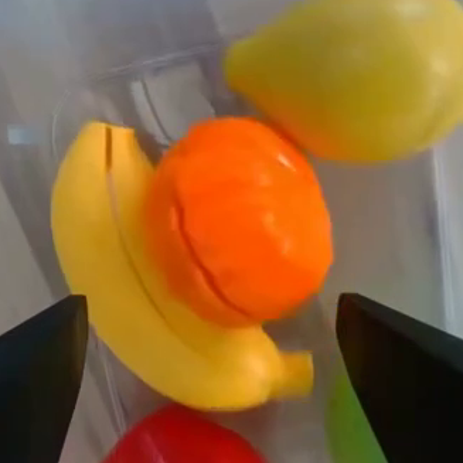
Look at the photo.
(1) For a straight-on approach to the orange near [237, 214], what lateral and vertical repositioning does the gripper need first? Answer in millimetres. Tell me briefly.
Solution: I'd say 4 millimeters right and 23 millimeters up.
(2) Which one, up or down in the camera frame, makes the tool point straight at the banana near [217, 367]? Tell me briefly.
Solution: Shift down.
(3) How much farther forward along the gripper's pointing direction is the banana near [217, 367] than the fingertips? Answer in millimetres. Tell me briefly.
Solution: About 9 millimeters.
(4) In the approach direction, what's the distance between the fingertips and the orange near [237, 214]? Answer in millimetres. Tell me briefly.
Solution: I'd say 6 millimeters.
